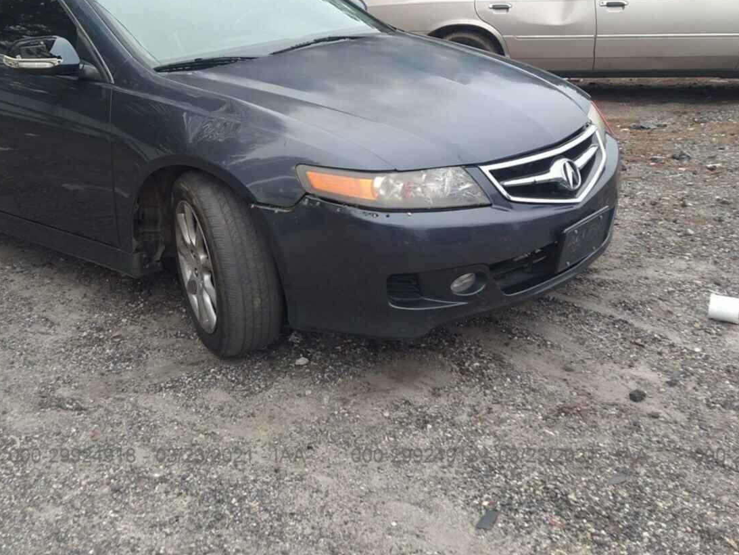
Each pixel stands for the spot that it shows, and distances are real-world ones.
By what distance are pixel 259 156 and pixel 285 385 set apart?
33.0 inches

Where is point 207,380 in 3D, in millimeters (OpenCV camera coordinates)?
(-594, 376, 3548)

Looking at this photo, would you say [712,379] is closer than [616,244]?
Yes

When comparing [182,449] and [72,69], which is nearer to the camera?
[182,449]

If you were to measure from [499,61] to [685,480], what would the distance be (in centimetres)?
218

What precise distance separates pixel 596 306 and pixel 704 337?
464mm

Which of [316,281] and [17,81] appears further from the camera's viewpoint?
[17,81]

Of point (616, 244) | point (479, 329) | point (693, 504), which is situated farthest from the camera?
point (616, 244)

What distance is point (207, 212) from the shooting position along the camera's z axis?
3407 mm

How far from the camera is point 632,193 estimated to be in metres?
5.84

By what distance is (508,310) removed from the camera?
13.5 ft

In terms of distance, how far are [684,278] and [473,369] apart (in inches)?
55.0

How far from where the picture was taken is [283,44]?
13.5 ft

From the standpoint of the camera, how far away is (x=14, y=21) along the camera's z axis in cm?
420

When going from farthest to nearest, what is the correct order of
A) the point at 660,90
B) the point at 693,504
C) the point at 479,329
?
the point at 660,90 → the point at 479,329 → the point at 693,504

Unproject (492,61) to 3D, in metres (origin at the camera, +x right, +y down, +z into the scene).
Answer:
(0.55, -0.97, 4.30)

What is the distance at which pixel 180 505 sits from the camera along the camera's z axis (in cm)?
282

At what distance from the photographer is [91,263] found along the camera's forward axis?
446 centimetres

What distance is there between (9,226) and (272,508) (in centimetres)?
229

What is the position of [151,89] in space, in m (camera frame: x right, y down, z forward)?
(-0.84, -0.72, 3.63)

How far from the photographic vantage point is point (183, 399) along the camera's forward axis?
3.41 meters

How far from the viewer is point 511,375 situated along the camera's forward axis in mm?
3565

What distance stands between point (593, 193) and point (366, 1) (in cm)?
623
